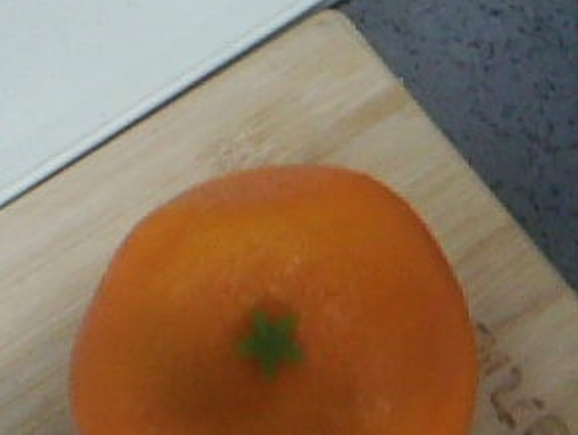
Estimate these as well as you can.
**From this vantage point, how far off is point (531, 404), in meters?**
0.204 m.

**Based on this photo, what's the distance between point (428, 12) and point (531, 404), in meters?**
0.108 m.

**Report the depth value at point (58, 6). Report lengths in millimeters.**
264 mm.

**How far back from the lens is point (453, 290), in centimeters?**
17.2 cm.

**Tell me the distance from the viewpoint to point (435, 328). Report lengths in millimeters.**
163 mm.

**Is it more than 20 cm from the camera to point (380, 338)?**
Nope.

